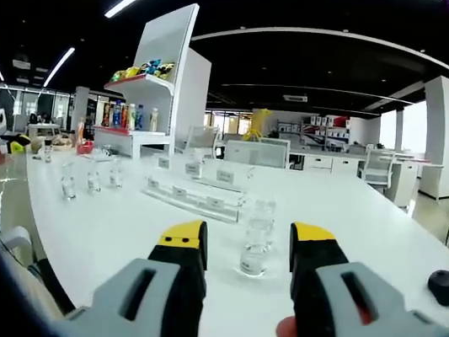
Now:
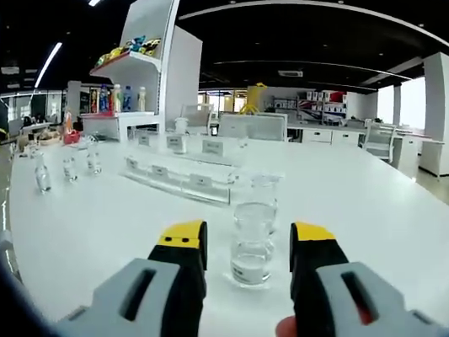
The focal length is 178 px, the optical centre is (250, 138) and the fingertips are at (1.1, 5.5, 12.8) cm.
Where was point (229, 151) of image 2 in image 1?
[239, 180]
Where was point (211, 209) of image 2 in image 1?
[222, 224]
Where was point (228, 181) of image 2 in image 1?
[237, 204]
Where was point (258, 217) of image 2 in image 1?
[260, 228]
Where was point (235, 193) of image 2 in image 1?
[242, 213]
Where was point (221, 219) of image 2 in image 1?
[229, 232]
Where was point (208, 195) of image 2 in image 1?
[220, 214]
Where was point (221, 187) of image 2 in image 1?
[232, 209]
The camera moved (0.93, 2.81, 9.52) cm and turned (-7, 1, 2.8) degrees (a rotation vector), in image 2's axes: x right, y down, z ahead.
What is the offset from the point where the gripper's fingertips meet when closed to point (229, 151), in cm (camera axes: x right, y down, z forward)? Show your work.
Same point in image 1: (239, 180)
Lens distortion: small
Corrected for the turn = (239, 180) rotated by (7, -1, -2.8) degrees = (238, 158)
Disparity in x = 238 − 229 = 9 px, too small to triangulate
Depth by eye ≈ 37.9 cm
Right of the camera = (x − centre x) × depth ÷ focal length = (229 − 250) × 37.9 ÷ 178 = -4.5 cm
Down from the camera = (y − centre y) × depth ÷ focal length = (151 − 138) × 37.9 ÷ 178 = 2.8 cm
Offset = (right, down, depth) − fingertips = (-4.5, 2.8, 37.9) − (1.1, 5.5, 12.8) = (-5.6, -2.7, 25.1) cm
Between the fingers? no
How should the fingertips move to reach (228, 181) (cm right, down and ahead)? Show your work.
Same point in image 1: (237, 204)
Lens distortion: small
Corrected for the turn = (237, 204) rotated by (7, -1, -2.8) degrees = (237, 181)
Disparity in x = 237 − 228 = 9 px, too small to triangulate
Depth by eye ≈ 33.8 cm
Right of the camera ≈ -4.3 cm
Down from the camera ≈ 8.5 cm
Offset = (right, down, depth) − fingertips = (-4.3, 8.5, 33.8) − (1.1, 5.5, 12.8) = (-5.4, 3.0, 21.0) cm
Between the fingers? no
